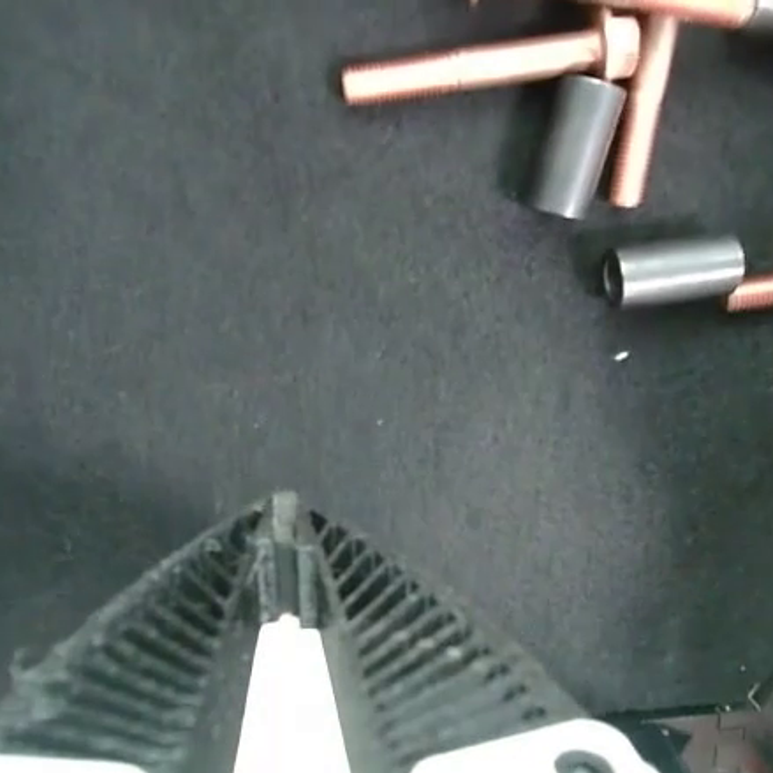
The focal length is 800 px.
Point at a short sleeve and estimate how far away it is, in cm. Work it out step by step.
Location: (578, 145)
Edges: (546, 139), (605, 154)
Apparent span = sqrt((605 - 546)^2 + (154 - 139)^2) = 61 px
Actual span: about 1.6 cm
Depth = focal length * actual span / apparent span = 800 * 1.6 / 61 = 21.0 cm
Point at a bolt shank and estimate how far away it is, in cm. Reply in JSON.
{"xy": [643, 106], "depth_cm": 21.4}
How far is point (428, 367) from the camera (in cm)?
23.5
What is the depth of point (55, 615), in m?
0.253
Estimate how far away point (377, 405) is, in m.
0.237
